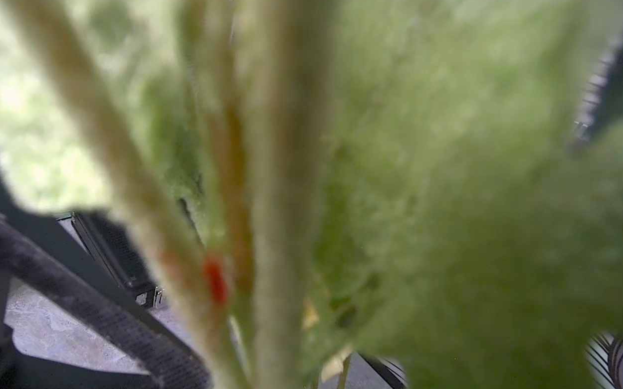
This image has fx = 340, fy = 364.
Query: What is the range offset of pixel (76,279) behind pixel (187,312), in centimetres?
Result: Pixel (76,279) sits 2.9 centimeters further back.
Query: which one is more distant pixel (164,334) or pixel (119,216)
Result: Pixel (164,334), by depth.
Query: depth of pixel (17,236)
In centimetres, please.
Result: It's 7.1 centimeters away.
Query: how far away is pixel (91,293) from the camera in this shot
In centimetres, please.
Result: The depth is 7.6 centimeters.
